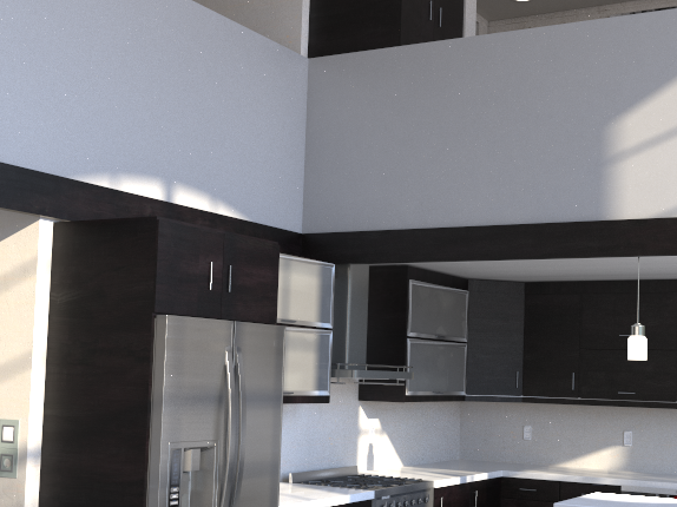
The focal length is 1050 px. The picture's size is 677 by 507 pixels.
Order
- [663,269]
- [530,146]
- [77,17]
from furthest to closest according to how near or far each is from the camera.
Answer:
[663,269] > [530,146] > [77,17]

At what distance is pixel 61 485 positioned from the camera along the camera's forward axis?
4.68 meters

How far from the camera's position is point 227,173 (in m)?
5.93

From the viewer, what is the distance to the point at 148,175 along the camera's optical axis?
5395 millimetres

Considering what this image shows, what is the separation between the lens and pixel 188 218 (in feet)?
18.4

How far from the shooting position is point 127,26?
5.32 m

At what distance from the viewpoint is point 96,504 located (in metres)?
4.56

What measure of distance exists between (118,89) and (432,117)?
5.97ft

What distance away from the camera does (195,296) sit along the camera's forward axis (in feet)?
15.5

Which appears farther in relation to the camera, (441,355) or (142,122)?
(441,355)

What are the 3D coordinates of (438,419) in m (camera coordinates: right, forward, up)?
(0.77, 7.99, -1.28)

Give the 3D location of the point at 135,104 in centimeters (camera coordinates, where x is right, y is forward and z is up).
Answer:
(-100, 534, 73)

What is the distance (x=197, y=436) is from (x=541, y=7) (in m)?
5.44

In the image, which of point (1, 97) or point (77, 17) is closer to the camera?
point (1, 97)

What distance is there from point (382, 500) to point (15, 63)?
9.95 ft

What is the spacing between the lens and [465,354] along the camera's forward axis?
7615mm

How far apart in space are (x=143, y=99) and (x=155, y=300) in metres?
1.32

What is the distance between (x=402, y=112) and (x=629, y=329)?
2.44 metres

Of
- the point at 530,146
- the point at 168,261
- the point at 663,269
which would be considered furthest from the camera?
the point at 663,269

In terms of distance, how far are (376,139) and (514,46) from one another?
99cm

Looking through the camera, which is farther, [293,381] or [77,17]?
[293,381]

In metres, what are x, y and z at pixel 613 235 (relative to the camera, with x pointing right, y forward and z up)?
(1.44, 5.40, 0.10)

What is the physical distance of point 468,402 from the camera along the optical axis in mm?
8294
